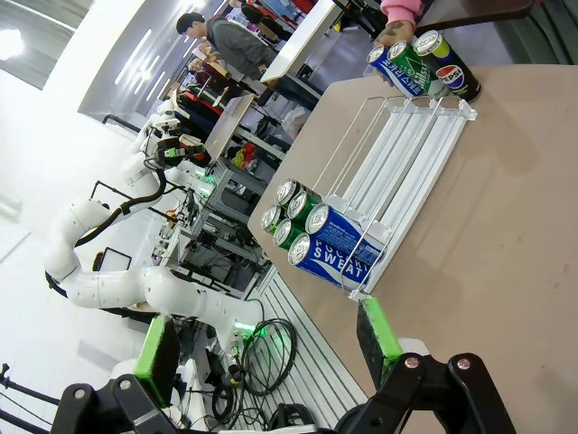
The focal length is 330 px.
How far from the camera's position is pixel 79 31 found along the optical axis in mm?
2903

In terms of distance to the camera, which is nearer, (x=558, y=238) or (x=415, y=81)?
(x=558, y=238)

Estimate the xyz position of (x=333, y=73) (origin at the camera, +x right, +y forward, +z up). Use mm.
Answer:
(539, 3688, 1827)

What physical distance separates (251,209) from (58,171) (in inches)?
104.77

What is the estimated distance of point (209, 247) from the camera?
10.137 ft

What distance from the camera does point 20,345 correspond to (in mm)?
2019

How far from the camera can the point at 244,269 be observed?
128.05 inches

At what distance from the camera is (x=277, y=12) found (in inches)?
151.09

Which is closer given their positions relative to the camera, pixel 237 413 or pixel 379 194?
pixel 379 194

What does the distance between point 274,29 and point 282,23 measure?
17.8 cm

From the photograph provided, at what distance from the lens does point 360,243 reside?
0.498 m

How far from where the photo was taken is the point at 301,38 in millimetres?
1987

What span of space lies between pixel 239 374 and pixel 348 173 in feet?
2.112

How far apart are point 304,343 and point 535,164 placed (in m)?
0.689

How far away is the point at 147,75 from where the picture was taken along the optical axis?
4.886 m

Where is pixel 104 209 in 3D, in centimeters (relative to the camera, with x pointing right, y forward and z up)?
(-58.5, 92.6, 4.7)

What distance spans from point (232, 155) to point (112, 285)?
3.581 meters

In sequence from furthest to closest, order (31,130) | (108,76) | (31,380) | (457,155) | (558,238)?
(108,76), (31,130), (31,380), (457,155), (558,238)

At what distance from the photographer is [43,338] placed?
2.304 m

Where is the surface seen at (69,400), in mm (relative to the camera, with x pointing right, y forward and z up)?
(-68, 74, -55)

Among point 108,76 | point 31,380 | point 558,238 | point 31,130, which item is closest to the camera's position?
point 558,238

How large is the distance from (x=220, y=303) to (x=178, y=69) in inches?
234.10

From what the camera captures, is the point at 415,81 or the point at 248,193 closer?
the point at 415,81
